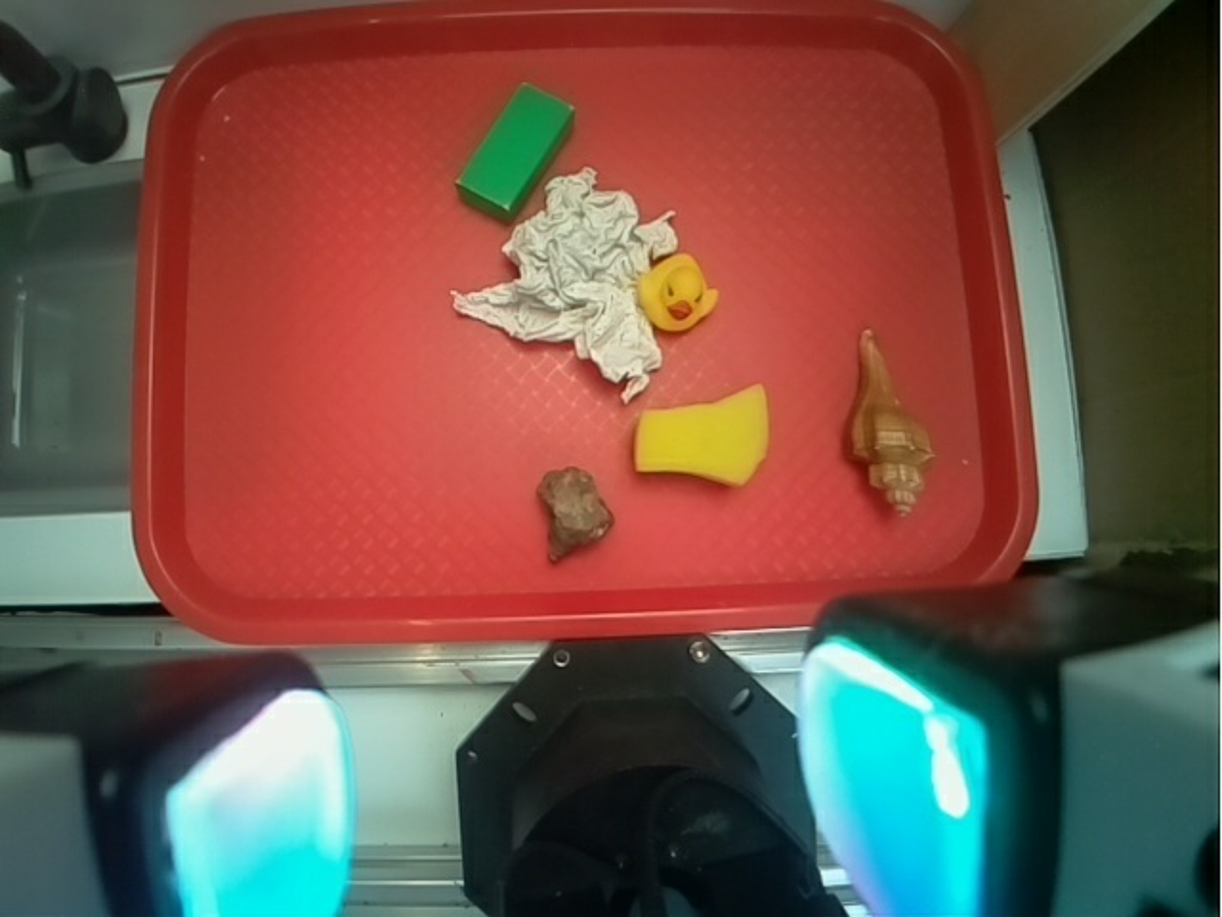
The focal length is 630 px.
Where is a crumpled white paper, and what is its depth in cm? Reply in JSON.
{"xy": [579, 274], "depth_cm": 29.8}
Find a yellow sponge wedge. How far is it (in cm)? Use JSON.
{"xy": [703, 438], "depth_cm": 29.3}
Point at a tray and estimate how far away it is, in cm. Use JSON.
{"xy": [344, 478], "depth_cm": 30.0}
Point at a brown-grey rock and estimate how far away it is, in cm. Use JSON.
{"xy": [573, 511], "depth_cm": 28.3}
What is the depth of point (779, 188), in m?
0.315
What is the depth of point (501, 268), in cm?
31.0
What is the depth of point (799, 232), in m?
0.314
